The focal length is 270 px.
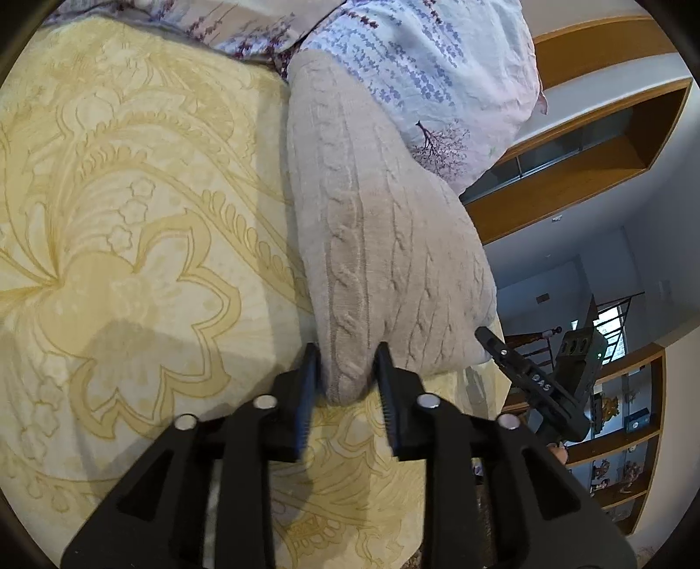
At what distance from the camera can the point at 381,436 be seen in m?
0.145

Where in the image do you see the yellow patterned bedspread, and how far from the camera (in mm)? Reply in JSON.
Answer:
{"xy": [131, 219], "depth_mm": 77}

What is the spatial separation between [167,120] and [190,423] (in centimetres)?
14.2

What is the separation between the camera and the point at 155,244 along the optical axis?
84 millimetres

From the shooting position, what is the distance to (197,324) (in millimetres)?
88

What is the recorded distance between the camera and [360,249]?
0.116m

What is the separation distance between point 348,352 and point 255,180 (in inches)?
4.06

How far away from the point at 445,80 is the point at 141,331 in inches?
13.77

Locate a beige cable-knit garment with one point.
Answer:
(376, 245)

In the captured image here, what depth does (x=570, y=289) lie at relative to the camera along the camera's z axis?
3309 millimetres

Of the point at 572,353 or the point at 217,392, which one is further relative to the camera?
the point at 572,353

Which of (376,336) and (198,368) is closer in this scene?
(198,368)

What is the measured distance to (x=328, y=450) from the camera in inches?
4.51

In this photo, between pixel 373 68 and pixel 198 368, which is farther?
pixel 373 68

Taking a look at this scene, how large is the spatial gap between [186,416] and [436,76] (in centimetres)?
35.2

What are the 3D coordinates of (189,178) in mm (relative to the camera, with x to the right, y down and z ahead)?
(-75, -50, 103)

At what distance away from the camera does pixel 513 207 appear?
1.449m

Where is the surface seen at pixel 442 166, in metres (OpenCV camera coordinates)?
(0.137, -0.174, 0.347)

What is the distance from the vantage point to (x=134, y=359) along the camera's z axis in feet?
0.215
